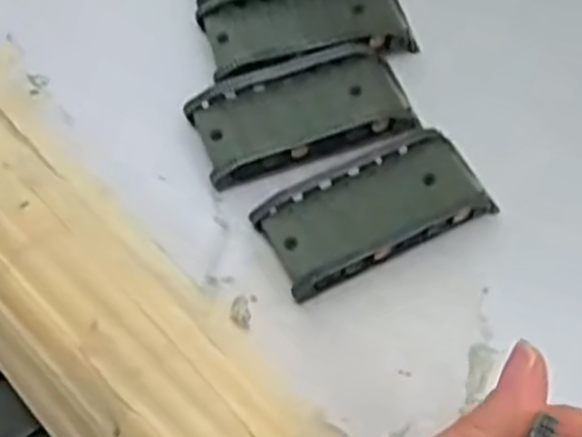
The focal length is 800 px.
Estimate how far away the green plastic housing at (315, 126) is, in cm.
35.3
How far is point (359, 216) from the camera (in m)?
0.33
